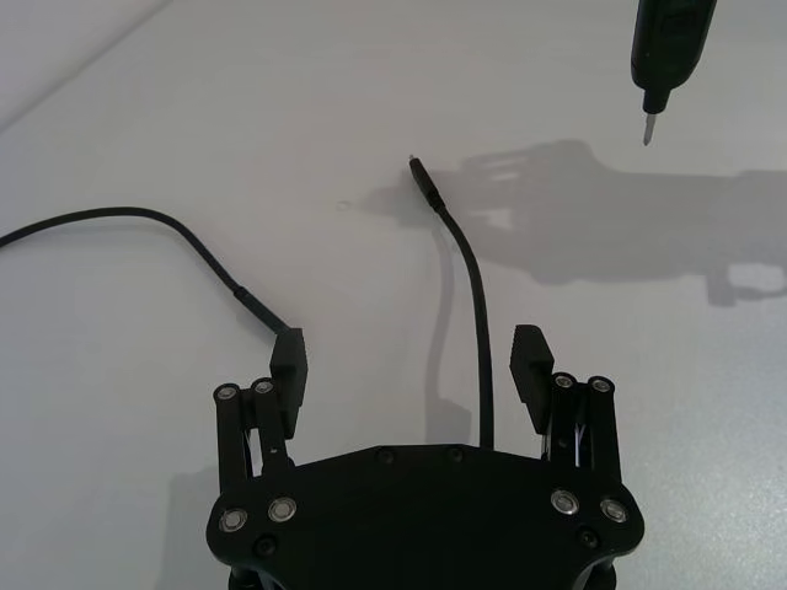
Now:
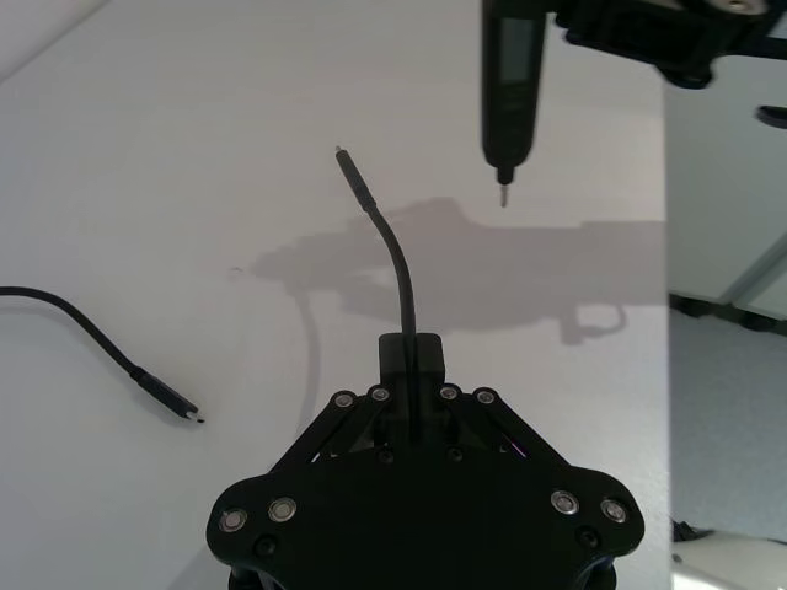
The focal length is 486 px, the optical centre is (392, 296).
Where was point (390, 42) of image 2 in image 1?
out of view
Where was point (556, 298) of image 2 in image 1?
[703, 253]
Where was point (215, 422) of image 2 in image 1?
[314, 348]
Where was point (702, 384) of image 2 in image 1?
out of view
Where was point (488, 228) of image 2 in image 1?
[622, 174]
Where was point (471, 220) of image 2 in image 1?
[602, 165]
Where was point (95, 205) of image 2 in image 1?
[210, 136]
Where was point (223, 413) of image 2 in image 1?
[322, 340]
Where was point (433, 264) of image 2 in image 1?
[556, 209]
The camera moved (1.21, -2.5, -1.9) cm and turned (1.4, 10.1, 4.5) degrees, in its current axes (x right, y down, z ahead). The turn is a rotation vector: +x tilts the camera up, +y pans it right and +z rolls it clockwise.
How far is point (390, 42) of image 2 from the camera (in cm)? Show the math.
Match in image 1: out of view, so can't triangulate
Estimated depth: about 44.0 cm
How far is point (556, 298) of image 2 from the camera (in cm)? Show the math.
Match in image 1: (703, 253)
Lens distortion: small
Without the rotation = (703, 253) rotated by (-1.4, -10.1, -4.5) degrees = (590, 249)
Shift in y = 249 - 298 = -49 px
Pixels from centre = 249 - 296 = -47 px
Depth = (focal length * move down - pixels from centre * move ahead) / shift = (486 * (-2.5) - (-47) * (-1.9)) / (-49) = (-1215 - 89.3) / (-49) = -1304.3 / (-49) = 26.6 cm
